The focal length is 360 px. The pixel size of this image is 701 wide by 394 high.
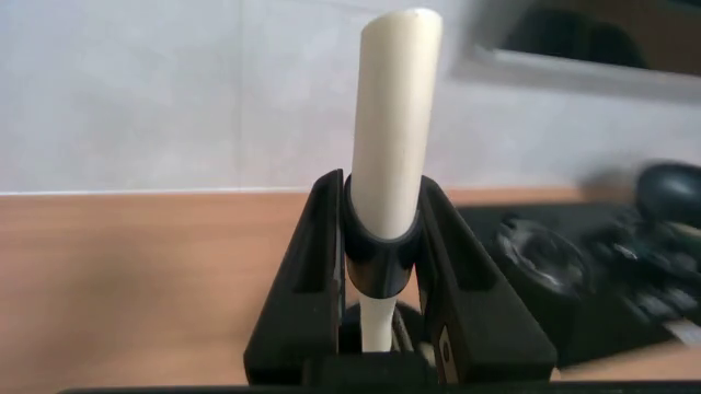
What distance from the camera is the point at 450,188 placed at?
2.537ft
